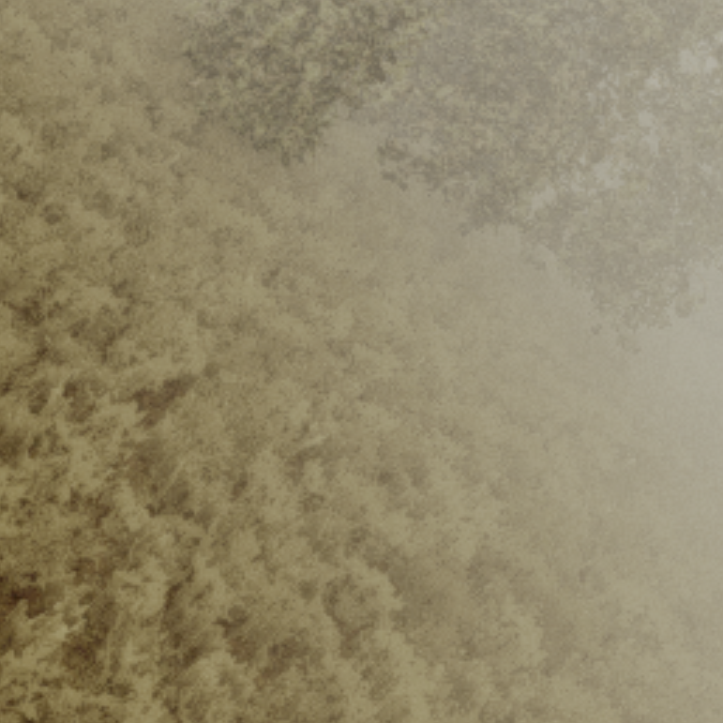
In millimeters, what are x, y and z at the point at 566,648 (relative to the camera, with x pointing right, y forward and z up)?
(2121, 10575, -2867)

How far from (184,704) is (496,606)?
4.48m

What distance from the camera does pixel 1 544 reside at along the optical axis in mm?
5307

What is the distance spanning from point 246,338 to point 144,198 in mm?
1977

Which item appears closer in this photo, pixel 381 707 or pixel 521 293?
pixel 381 707

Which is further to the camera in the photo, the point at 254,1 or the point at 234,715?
the point at 254,1

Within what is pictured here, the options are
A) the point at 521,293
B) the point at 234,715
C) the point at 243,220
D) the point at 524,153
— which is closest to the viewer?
the point at 234,715

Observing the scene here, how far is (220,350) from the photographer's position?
8.32 meters

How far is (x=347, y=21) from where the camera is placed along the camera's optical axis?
9.54 meters

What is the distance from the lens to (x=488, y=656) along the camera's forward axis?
8.50 m

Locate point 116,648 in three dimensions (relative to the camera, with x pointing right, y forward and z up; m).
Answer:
(-1.45, 5.69, -1.61)

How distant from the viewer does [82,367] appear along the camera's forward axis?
687cm

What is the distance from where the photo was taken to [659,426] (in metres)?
18.3

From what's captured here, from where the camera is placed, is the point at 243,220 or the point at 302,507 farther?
the point at 243,220

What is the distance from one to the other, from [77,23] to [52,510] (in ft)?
23.5

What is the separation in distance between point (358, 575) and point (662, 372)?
16.0m

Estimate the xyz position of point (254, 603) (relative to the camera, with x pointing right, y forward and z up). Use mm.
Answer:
(-778, 6833, -1619)

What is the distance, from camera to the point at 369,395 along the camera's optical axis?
10.5m

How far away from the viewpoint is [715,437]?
21580 millimetres

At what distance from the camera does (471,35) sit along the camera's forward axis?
14.6 metres

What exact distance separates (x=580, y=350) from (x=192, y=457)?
38.5 ft

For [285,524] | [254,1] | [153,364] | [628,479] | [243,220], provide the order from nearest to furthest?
[153,364] → [285,524] → [243,220] → [254,1] → [628,479]

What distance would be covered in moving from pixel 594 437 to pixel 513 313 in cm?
282
